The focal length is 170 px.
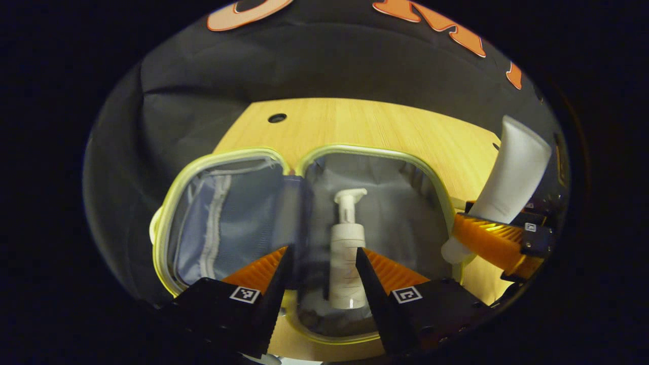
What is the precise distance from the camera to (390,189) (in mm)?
252

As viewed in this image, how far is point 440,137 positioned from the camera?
0.404 metres

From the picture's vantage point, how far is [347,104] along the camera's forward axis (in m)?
0.450

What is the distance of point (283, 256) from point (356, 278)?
80 mm

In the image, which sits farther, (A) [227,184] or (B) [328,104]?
(B) [328,104]

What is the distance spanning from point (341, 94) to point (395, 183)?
1.274 ft

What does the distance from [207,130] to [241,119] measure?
0.255 metres

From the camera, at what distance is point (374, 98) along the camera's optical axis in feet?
1.492

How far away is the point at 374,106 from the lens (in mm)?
462

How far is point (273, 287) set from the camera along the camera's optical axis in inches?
3.03

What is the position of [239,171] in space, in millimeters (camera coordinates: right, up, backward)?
(-138, 27, -237)

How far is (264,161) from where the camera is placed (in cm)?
22.9

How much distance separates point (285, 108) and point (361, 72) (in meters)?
0.260

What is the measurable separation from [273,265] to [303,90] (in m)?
0.527

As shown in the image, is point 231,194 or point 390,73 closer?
point 231,194

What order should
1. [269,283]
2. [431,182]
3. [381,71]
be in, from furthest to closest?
[381,71] > [431,182] > [269,283]

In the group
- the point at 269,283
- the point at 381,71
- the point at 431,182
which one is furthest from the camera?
the point at 381,71

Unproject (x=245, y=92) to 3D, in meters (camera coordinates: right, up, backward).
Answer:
(-0.269, 0.362, -0.417)

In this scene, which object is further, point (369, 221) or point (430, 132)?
point (430, 132)

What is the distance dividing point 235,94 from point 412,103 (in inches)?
24.95

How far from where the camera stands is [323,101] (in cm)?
45.4

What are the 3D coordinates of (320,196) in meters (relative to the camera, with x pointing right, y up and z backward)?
(-0.006, -0.019, -0.242)

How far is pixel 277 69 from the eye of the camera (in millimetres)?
336
